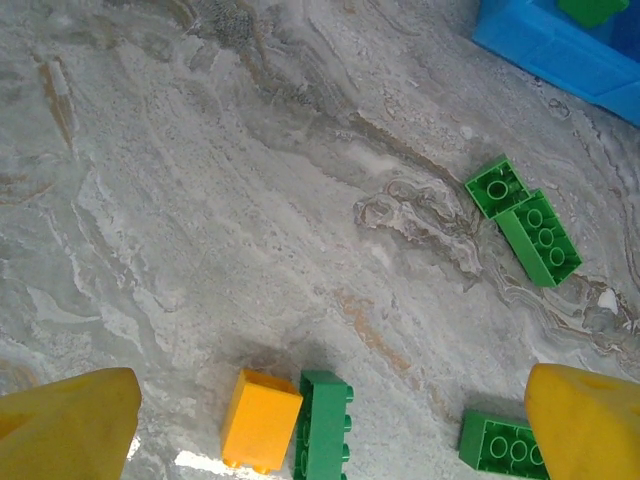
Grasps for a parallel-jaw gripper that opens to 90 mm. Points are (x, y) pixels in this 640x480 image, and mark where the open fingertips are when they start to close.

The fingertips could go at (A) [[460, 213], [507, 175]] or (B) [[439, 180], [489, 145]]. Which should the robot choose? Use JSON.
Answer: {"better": "A", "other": "slips"}

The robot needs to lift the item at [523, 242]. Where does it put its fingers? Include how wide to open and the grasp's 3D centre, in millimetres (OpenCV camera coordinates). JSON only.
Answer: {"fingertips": [[482, 240], [528, 175]], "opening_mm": 66, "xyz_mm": [131, -24, 283]}

